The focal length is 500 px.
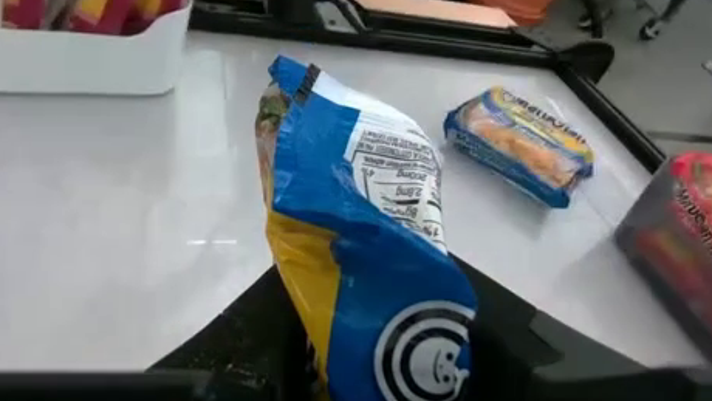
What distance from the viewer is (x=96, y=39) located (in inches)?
13.71

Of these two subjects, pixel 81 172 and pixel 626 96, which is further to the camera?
pixel 626 96

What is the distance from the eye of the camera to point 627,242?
1.446ft

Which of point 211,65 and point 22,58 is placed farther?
point 211,65

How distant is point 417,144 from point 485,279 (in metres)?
0.026

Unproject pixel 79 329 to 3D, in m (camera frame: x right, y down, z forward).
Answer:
(-0.148, 0.069, 0.256)

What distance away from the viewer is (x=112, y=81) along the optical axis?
38.1 cm

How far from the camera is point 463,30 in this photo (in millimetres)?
664

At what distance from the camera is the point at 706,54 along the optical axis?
376.9cm

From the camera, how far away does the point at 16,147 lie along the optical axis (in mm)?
327

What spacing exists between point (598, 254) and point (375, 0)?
0.423 metres

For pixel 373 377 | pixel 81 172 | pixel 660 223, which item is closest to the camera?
pixel 373 377

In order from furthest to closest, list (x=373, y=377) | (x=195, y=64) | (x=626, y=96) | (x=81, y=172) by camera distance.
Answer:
(x=626, y=96) → (x=195, y=64) → (x=81, y=172) → (x=373, y=377)

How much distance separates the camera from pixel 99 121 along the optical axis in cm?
36.9

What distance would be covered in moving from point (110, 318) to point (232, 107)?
0.222 meters

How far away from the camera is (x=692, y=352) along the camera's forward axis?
387mm

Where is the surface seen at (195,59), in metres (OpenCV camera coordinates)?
(-0.156, -0.137, 0.467)

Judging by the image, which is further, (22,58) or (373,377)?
(22,58)

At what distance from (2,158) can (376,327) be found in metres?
0.350

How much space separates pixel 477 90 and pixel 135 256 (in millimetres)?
427

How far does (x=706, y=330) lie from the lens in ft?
1.264

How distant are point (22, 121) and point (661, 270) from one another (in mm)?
504

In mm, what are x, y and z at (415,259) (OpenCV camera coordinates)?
(8, 8, 72)
